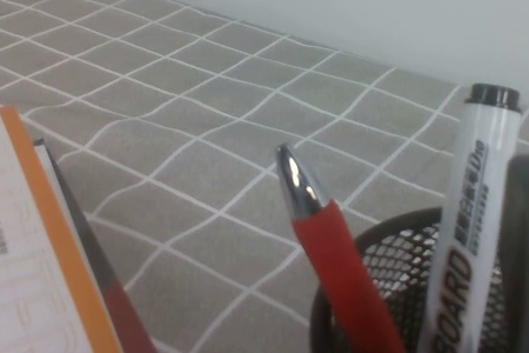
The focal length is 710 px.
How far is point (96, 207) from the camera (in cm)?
35.2
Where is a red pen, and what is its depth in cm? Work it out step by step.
Location: (362, 315)
Edge pixels: (313, 265), (354, 245)
Size in pixels = sqrt((354 - 313)**2 + (265 - 245)**2) = 46 px
True size ~ 1.1 cm
Distance = focal length * true size / size in pixels = 710 * 1.1 / 46 = 17.0 cm
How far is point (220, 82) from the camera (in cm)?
47.4
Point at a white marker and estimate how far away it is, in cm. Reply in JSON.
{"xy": [490, 119], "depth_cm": 18.5}
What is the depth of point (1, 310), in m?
0.24
